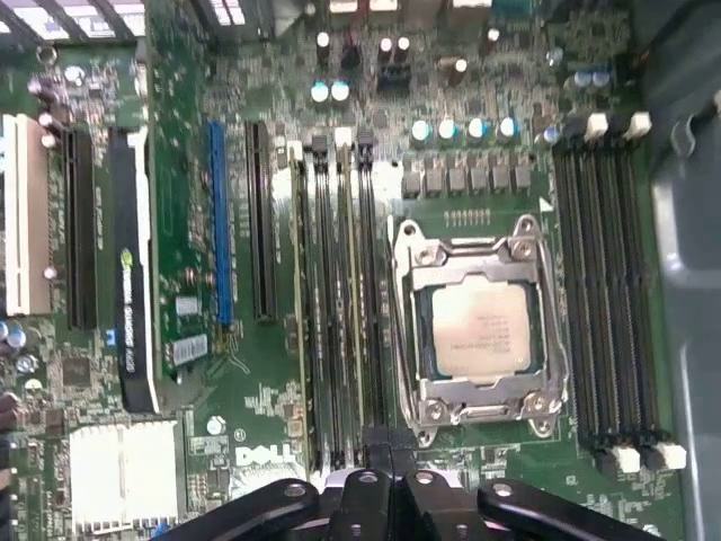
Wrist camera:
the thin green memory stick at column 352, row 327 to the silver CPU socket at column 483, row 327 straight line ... 0.059 meters
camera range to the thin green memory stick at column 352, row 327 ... 0.203 meters
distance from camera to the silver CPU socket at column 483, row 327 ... 0.200 meters
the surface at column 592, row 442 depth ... 0.201 meters
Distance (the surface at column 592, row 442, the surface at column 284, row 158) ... 0.192 meters
